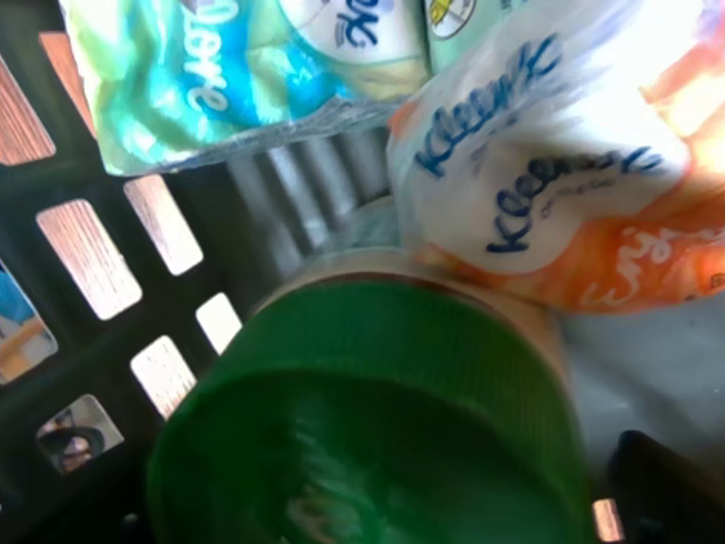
<question>Determine whether the orange-and-white Kleenex pack seen at <625, 169> is positioned to the right of the gripper in the frame.
1: Yes
2: No</question>
<answer>1</answer>
<question>Is the green-and-blue tissue pack seen at <243, 62> to your left, gripper-wise?
1: No
2: Yes</question>
<answer>2</answer>
<question>Which ways, and how much each, should the gripper shift so its fingertips land on the green lid seen at <363, 431>?
1: 0.3cm to the left, 2.6cm down, 2.2cm back
2: 0.3cm to the left, 2.6cm up, 2.2cm back</question>
<answer>2</answer>
<question>Need to know: does aligning with the dark basket seen at <9, 354> require a leftward move of the jaws?
1: No
2: Yes</question>
<answer>2</answer>
<question>How much do I need to move up or down, in my own frame, to center the gripper on the orange-and-white Kleenex pack seen at <625, 169>?
1: 5.7cm down
2: 5.7cm up</question>
<answer>2</answer>
